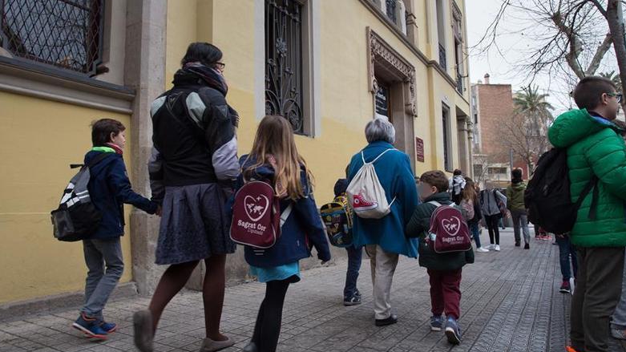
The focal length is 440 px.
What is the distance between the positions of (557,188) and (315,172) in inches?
215

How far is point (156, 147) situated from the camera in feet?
10.4

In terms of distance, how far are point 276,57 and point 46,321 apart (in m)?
5.39

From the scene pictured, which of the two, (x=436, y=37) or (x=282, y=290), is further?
(x=436, y=37)

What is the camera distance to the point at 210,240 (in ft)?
9.87

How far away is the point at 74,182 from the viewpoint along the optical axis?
3.42 m

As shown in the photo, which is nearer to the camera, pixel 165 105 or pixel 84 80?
pixel 165 105

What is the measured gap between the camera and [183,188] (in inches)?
119

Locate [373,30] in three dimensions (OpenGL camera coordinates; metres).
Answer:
(1.47, 3.56, -10.81)

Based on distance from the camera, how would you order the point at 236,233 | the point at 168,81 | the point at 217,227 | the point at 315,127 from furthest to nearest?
the point at 315,127 > the point at 168,81 > the point at 217,227 > the point at 236,233

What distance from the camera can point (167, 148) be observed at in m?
3.09

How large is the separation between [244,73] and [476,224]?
265 inches

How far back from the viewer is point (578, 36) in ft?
23.4

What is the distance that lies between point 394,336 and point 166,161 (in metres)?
2.27

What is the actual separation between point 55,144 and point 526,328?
4.72 m

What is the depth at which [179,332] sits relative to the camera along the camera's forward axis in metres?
3.60

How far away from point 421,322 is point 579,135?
2.17m

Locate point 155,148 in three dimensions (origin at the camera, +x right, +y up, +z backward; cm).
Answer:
(-114, 20, -321)

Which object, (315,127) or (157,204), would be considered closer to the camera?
(157,204)

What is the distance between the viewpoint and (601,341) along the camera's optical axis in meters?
2.57

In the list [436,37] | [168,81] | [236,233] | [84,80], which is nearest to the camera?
[236,233]

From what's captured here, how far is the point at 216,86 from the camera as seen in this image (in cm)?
317

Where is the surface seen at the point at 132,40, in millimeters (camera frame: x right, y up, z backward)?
(-2139, 1607, -5264)
